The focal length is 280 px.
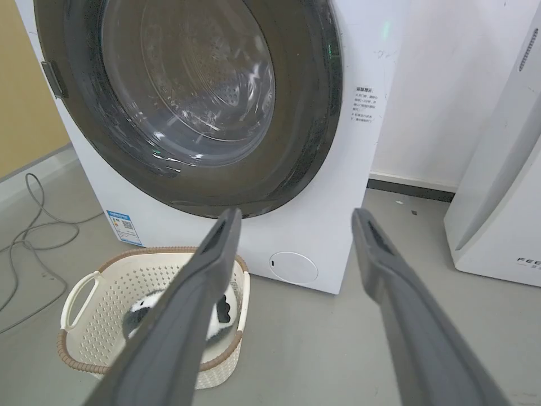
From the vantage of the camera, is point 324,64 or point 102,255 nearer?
point 324,64

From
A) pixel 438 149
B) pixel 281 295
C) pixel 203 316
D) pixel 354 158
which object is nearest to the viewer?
pixel 203 316

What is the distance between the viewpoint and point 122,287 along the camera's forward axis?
600mm

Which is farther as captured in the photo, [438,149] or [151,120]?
[438,149]

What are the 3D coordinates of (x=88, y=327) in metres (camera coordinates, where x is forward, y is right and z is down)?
(0.510, -0.324, 0.223)

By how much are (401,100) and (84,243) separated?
1.03 m

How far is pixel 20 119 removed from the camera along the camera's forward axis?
0.99 meters

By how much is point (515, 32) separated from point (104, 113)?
3.125 feet

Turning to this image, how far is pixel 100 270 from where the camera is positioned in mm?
554

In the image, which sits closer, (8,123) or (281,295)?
(281,295)

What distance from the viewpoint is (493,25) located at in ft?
2.06

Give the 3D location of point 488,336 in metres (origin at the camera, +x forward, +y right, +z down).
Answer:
(0.580, 0.493, 0.303)

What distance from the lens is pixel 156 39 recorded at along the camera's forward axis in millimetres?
458

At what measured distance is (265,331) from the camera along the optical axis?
2.012ft

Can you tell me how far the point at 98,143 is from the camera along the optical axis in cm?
53.7

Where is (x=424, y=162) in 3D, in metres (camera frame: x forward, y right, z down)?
(0.891, 0.516, -0.138)

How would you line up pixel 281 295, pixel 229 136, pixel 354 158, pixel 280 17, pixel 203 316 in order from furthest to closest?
pixel 281 295, pixel 229 136, pixel 354 158, pixel 280 17, pixel 203 316

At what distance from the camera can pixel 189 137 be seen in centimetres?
55.6

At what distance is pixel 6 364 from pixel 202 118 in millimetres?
636

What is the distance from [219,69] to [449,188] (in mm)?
853

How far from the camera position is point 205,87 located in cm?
48.6

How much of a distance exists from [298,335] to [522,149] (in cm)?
60.0

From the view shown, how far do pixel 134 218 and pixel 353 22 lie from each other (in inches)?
24.73
